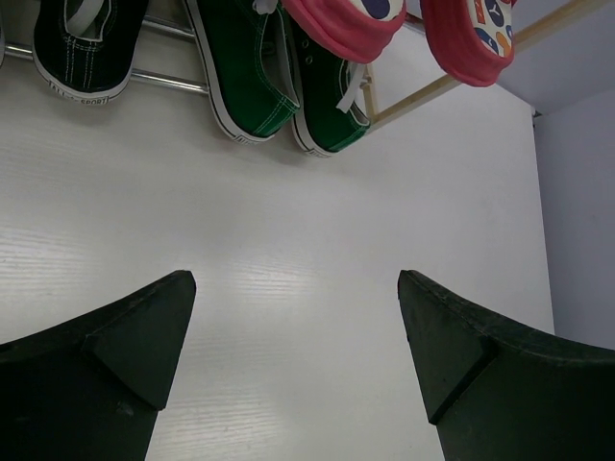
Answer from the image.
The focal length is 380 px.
Estimate depth: the point at 333,104.
[A] 0.36 metres
[B] 0.23 metres

[A]

Estimate depth: the dark sneaker at 83,48.
[A] 0.39 metres
[B] 0.23 metres

[B]

Estimate depth: the point at 529,398.
[A] 0.01 metres
[B] 0.06 metres
[C] 0.02 metres
[D] 0.04 metres

[B]

Estimate depth: the point at 326,269.
[A] 0.44 metres
[B] 0.64 metres

[A]

Estimate depth: the point at 48,351.
[A] 0.16 metres
[B] 0.07 metres

[B]

Estimate depth: the point at 223,28.
[A] 1.30 metres
[B] 0.33 metres
[C] 0.17 metres
[D] 0.66 metres

[B]

